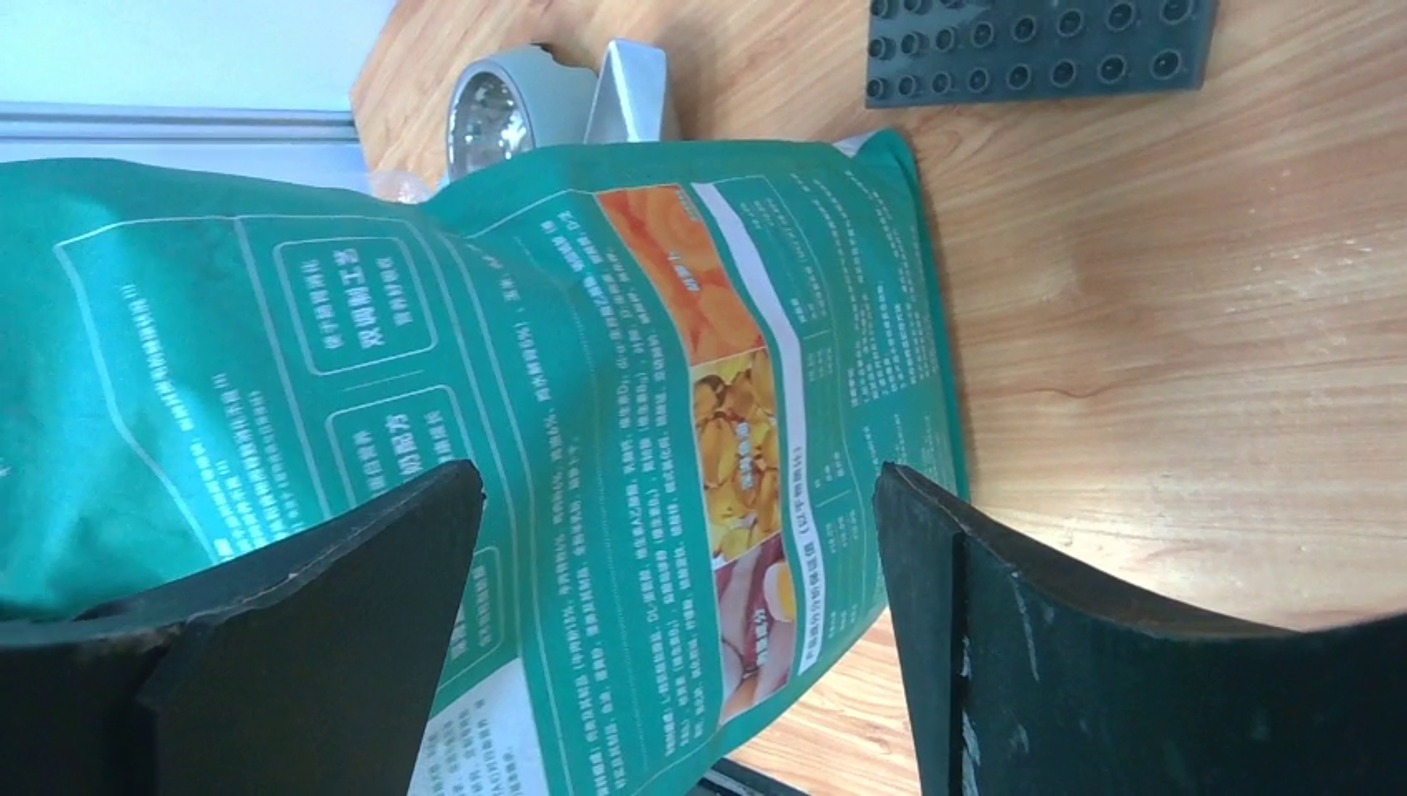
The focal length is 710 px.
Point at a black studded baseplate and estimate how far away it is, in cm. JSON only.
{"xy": [959, 50], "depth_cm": 27.8}
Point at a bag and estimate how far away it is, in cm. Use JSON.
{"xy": [637, 324], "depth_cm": 19.9}
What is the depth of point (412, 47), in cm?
68.0
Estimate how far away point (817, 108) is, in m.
0.347
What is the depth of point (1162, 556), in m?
0.271
